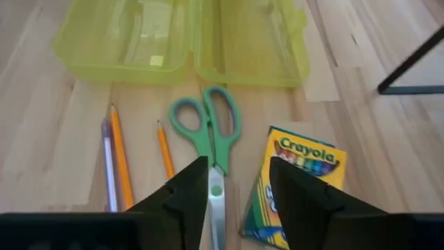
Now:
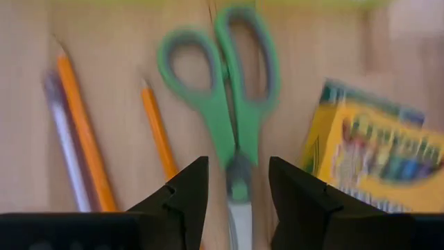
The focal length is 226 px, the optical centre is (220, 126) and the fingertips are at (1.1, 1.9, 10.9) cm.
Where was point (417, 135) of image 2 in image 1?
[319, 148]
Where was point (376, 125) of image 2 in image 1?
[294, 142]
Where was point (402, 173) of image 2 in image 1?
[313, 169]
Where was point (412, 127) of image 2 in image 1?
[315, 144]
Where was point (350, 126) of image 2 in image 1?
[278, 143]
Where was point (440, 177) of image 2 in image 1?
[337, 171]
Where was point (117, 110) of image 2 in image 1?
[142, 141]
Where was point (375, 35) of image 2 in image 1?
[298, 101]
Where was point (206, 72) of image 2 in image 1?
[197, 120]
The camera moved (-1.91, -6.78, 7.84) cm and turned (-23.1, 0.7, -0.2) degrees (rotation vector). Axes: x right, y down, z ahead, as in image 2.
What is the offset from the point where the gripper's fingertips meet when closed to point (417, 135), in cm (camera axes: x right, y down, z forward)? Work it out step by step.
In image 1: (319, 148)
Lens distortion: small
Corrected for the turn = (319, 148) rotated by (23.1, -0.7, 0.2) degrees = (320, 55)
Parallax in x = 320 - 417 = -97 px
Pixels from centre = 320 - 220 = 100 px
Depth = (focal length · move right - pixels from centre · move ahead) / parallax = (226 · (-1.91) - 100 · 7.84) / (-97) = (-431.66 - 784) / (-97) = -1215.66 / (-97) = 12.5 cm
Right of the camera ≈ 11.1 cm
Down from the camera ≈ 0.5 cm
Offset = (right, down, depth) - fingertips = (11.1, 0.5, 12.5) - (1.1, 1.9, 10.9) = (10.0, -1.4, 1.6) cm
Would closing now pinch that exact spot? no
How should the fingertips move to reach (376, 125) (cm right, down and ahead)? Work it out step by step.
In image 1: (294, 142)
Lens distortion: small
Corrected for the turn = (294, 142) rotated by (23.1, -0.7, 0.2) degrees = (295, 48)
Parallax in x = 295 - 376 = -81 px
Pixels from centre = 295 - 220 = 75 px
Depth = (focal length · move right - pixels from centre · move ahead) / parallax = (226 · (-1.91) - 75 · 7.84) / (-81) = (-431.66 - 588) / (-81) = -1019.66 / (-81) = 12.6 cm
Right of the camera = (x - centre x) · depth / focal length = (376 - 220) · 12.6 / 226 = 8.7 cm
Down from the camera = (y - centre y) · depth / focal length = (125 - 126) · 12.6 / 226 = -0.1 cm
Offset = (right, down, depth) - fingertips = (8.7, -0.1, 12.6) - (1.1, 1.9, 10.9) = (7.6, -2.0, 1.7) cm
Would closing now pinch that exact spot? no
